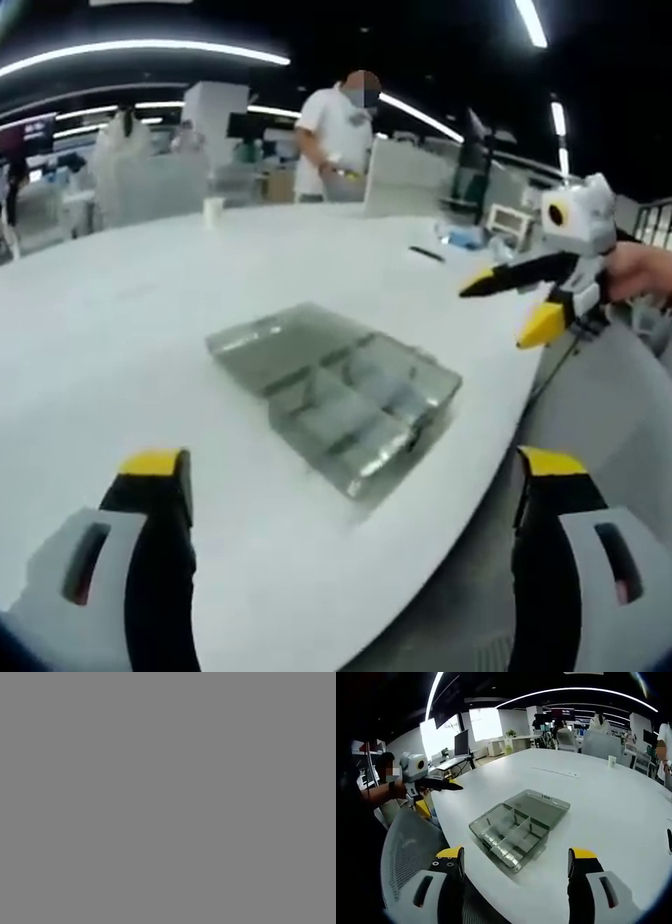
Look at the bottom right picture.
Input: Tell which is farther away: the surface at (561, 736) or the surface at (483, 816).
Output: The surface at (561, 736).
Input: Is the distance from the camera to the surface at (526, 747) smaller than the distance from the camera to the surface at (582, 852)?
Output: No.
Input: I'm checking: the surface at (564, 744) further than 3 m from the camera?
Output: No.
Input: What depth does the camera see the surface at (553, 842) at?
Output: 0.23 m.
Input: If you measured straight from the surface at (561, 736) to the surface at (564, 744) with a ruler, what would you get?
Output: 0.18 m.
Input: How far would I have to move to get from the surface at (483, 816) to the surface at (553, 842) in a straight line?
Output: 0.19 m.
Input: What's the range from the camera to the surface at (526, 707)?
Output: 4.83 m.
Input: Measure the surface at (582, 852) to the surface at (526, 747), straight line.
Output: 4.91 m.
